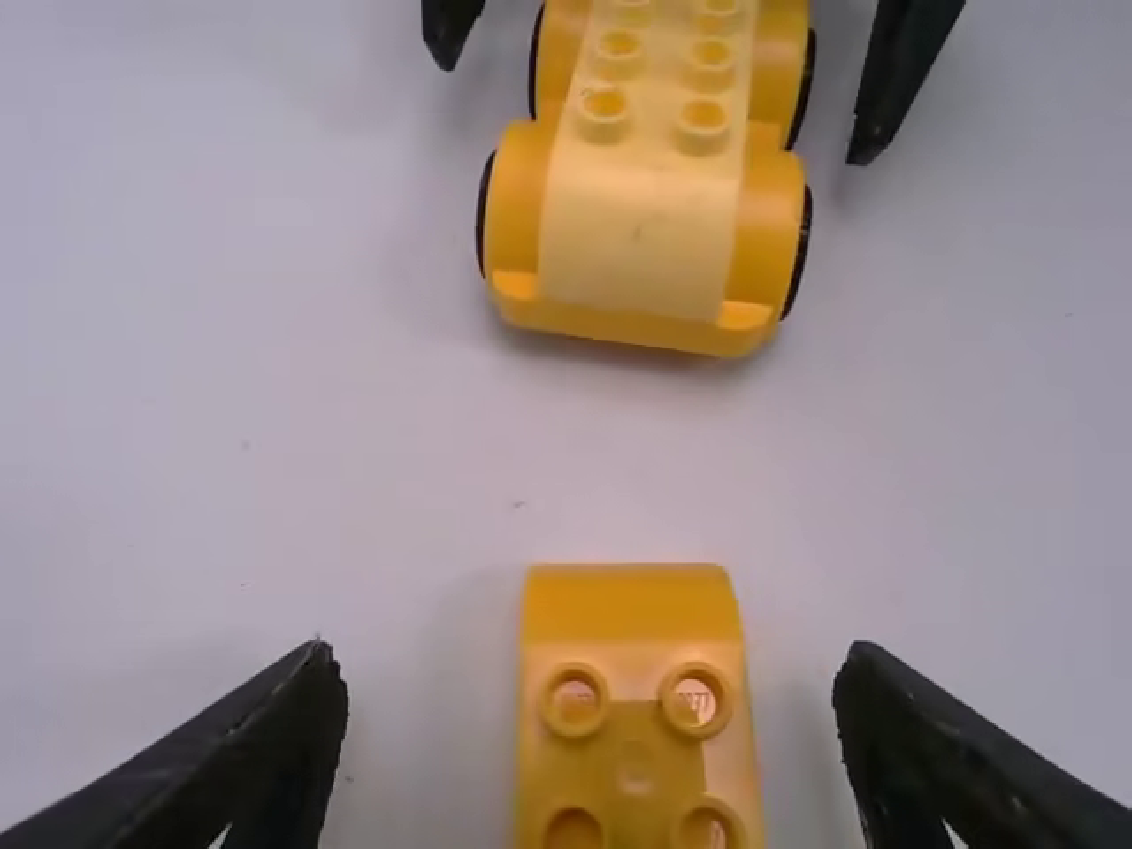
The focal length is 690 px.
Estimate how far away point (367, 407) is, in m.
0.139
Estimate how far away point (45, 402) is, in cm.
13.9
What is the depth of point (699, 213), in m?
0.113
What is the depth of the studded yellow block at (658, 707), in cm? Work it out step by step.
Physical span ~ 3.1 cm
Edge pixels: (520, 707), (749, 707)
Span in the image = 749 - 520 = 229 px
Depth = focal length * physical span / span in the image = 690 * 3.1 / 229 = 9.3 cm
